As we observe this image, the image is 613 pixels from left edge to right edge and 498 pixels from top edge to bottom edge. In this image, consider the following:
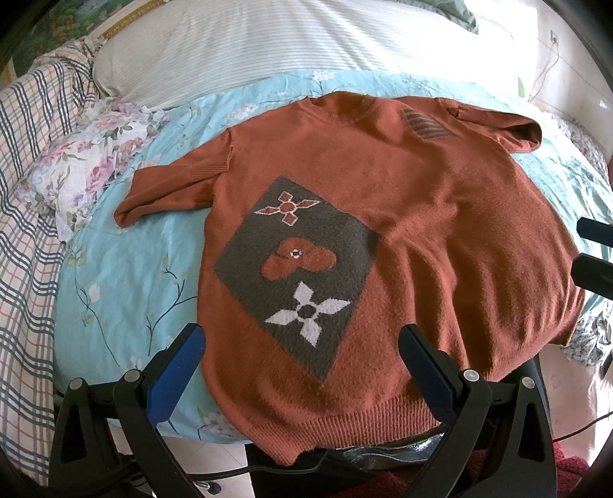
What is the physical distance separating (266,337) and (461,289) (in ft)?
0.607

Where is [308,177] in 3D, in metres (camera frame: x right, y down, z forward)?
(0.008, -0.106, 0.297)

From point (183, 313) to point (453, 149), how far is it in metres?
0.428

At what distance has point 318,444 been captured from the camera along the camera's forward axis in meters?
0.171

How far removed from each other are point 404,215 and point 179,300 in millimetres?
257

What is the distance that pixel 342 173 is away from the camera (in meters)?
0.296

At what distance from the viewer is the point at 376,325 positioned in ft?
0.601

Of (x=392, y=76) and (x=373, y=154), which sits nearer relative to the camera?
(x=373, y=154)

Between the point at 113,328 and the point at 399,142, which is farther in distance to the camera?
the point at 399,142

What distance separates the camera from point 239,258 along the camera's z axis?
0.235m

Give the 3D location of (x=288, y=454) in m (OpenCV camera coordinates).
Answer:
(-0.013, 0.189, 0.171)

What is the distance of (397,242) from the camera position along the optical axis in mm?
222

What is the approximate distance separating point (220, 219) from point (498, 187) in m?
0.359

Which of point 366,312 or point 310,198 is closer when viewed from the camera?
point 366,312

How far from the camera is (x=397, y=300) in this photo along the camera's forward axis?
190 mm

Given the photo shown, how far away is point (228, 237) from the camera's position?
25.2 cm

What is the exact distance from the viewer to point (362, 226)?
0.795 ft

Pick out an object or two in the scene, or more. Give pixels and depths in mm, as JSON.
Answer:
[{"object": "light blue floral sheet", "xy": [127, 276], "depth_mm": 253}, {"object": "rust-orange sweater", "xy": [441, 230], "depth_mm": 229}]
